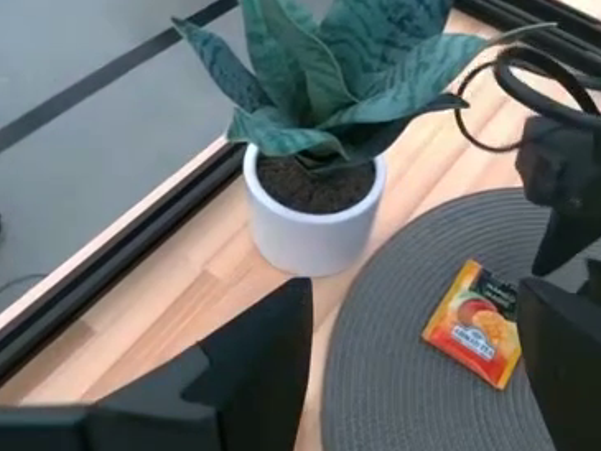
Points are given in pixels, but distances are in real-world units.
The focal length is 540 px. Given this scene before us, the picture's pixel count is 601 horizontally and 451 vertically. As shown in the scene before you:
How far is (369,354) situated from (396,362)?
1.9cm

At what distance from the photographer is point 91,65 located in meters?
1.706

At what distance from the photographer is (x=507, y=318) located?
14.58 inches

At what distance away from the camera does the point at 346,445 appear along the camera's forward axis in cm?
33.0

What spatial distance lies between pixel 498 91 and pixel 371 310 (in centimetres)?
27.8

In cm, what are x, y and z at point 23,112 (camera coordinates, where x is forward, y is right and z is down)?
(158.7, -76.6, -31.7)

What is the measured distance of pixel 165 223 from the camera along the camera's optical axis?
0.401 metres

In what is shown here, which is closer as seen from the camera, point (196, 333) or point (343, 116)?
point (343, 116)

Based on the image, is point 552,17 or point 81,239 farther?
point 81,239

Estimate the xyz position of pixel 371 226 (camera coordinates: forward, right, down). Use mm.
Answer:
(373, 50, 1)

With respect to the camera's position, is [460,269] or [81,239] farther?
[81,239]

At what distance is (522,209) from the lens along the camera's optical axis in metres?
0.430

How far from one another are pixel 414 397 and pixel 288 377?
28.4cm

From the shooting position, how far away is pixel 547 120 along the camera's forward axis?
27.8cm

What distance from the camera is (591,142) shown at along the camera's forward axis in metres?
0.259

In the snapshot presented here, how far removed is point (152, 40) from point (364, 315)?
1641 millimetres

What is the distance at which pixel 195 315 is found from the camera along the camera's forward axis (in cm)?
37.8

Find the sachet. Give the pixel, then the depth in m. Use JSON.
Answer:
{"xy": [473, 321], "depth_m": 0.367}
